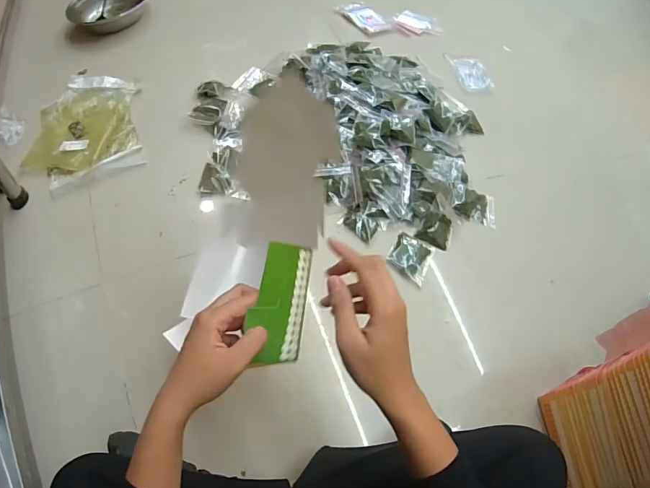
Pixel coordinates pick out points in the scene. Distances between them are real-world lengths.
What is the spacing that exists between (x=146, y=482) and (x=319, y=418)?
354mm

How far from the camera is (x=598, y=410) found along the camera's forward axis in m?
0.499

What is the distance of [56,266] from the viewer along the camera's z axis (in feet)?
2.147

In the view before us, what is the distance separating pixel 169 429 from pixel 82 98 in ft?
2.547

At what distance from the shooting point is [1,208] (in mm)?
676

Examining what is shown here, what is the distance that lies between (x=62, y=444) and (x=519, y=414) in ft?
2.352

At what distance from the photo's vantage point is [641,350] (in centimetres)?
43.8

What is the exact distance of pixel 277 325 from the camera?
0.391 meters

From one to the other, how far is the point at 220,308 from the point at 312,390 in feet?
1.050

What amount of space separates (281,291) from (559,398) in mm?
484

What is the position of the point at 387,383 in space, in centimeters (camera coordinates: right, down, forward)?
(5.2, 11.3, 34.6)

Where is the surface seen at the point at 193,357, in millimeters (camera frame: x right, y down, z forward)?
(-109, 92, 344)

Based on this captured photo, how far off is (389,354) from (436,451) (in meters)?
0.098

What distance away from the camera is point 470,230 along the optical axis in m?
0.774

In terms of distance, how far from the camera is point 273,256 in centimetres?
38.0

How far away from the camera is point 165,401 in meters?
0.336

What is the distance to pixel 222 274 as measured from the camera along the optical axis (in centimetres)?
55.5

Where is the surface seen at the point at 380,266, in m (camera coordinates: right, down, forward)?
(0.048, 0.019, 0.382)
